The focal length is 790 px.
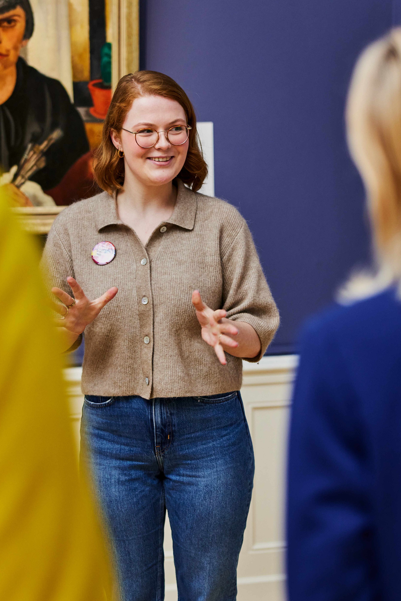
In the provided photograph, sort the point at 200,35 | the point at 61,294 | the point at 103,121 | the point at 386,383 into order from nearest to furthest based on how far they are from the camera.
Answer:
the point at 386,383
the point at 61,294
the point at 103,121
the point at 200,35

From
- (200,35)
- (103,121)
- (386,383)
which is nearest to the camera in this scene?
(386,383)

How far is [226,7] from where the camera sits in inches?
129

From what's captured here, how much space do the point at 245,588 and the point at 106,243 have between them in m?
1.95

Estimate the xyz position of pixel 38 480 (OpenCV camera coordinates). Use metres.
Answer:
(-0.09, 0.10, 0.42)

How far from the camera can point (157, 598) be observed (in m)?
2.10

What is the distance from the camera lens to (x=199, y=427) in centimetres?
202

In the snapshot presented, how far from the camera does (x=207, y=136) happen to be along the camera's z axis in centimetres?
328

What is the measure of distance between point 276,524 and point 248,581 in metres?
0.27

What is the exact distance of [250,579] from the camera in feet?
11.2

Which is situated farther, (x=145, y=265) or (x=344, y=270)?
(x=344, y=270)

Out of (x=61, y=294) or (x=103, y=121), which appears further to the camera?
(x=103, y=121)

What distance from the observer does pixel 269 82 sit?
3.35m

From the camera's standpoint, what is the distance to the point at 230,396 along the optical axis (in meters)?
2.10

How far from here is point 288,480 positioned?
91 centimetres

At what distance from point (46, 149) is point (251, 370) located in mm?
1216

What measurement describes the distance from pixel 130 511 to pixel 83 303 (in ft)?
1.79

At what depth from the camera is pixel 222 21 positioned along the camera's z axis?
10.7ft

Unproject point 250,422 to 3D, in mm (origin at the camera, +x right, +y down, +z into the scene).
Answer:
(214, 520, 3379)

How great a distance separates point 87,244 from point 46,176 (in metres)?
1.05

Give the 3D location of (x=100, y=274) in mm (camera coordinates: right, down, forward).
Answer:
(-265, -68, 2103)

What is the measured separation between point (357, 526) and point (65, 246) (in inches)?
57.2

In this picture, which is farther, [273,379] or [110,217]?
[273,379]
